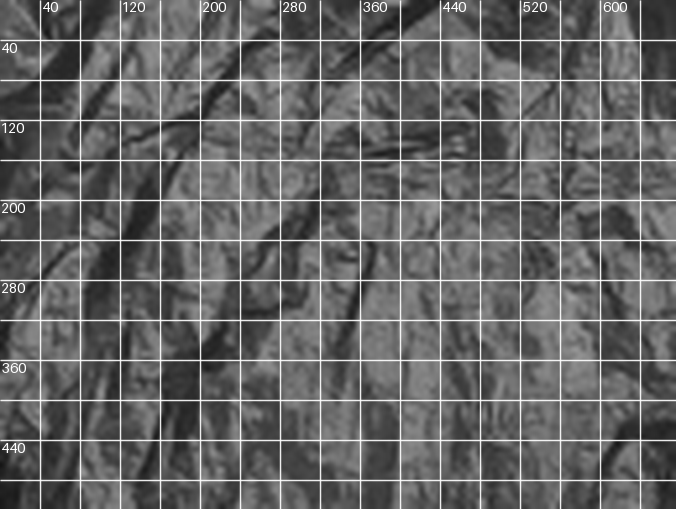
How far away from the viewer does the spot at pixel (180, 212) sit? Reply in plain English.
Approximately 11.3cm.
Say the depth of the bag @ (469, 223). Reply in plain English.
It's 11.6cm away.
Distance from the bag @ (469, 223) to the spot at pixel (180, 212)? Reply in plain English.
roughly 2.9cm
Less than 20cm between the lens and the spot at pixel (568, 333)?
yes
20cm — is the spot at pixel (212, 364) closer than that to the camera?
yes
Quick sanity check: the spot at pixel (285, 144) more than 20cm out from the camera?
no
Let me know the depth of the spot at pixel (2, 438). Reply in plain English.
Looks like 10.2cm.
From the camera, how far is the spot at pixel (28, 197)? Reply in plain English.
That's 11.2cm.
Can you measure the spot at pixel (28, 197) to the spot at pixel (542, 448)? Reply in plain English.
The distance is about 5.5cm.
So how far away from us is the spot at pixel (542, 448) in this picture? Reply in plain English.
I'd say 10.7cm.
